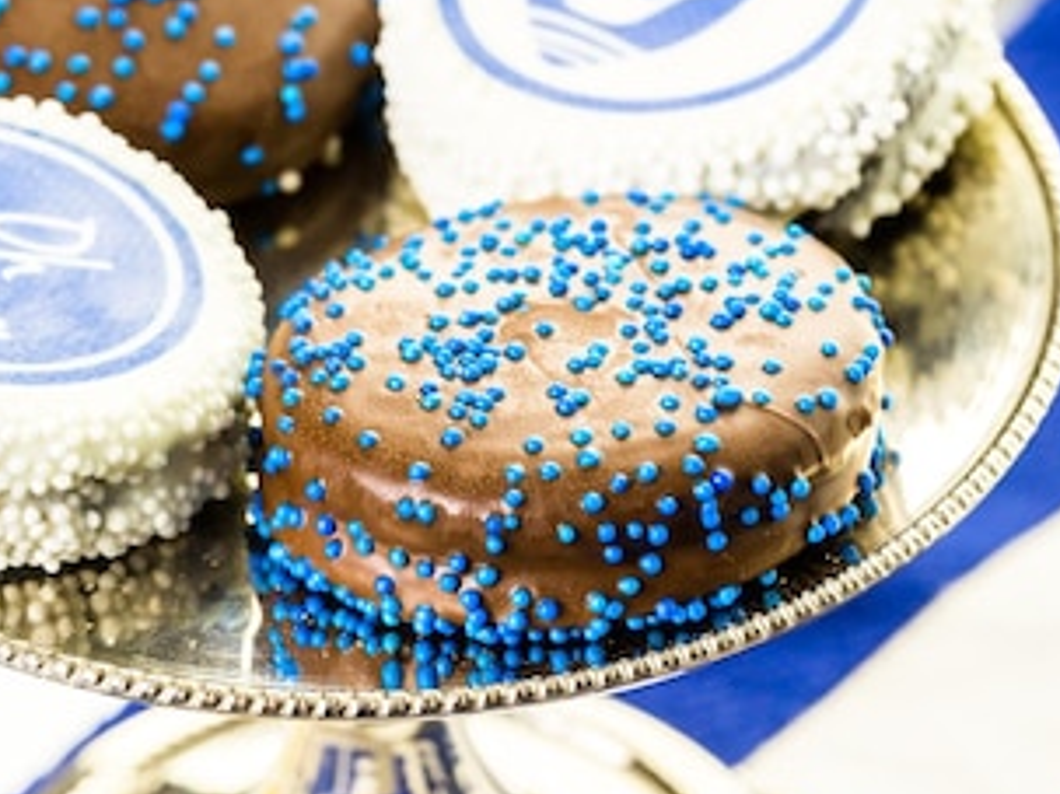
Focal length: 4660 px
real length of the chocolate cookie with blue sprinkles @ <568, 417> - 50 mm
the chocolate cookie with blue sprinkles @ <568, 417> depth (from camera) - 368 mm
